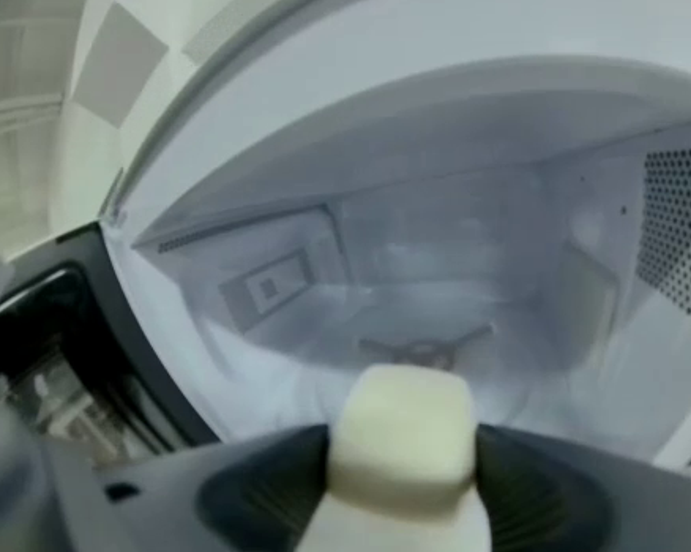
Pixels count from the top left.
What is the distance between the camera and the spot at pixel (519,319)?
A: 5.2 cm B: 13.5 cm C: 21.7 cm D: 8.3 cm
C: 21.7 cm
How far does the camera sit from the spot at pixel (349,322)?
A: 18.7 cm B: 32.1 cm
B: 32.1 cm
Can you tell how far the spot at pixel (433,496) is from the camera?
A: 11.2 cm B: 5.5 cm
B: 5.5 cm
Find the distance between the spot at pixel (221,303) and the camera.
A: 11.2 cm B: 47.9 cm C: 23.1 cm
C: 23.1 cm
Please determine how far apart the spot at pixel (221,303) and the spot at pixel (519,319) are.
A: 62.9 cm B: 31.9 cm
B: 31.9 cm
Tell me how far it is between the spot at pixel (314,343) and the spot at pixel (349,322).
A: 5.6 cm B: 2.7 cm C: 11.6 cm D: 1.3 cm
A: 5.6 cm
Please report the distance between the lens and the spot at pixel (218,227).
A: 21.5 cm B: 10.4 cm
A: 21.5 cm
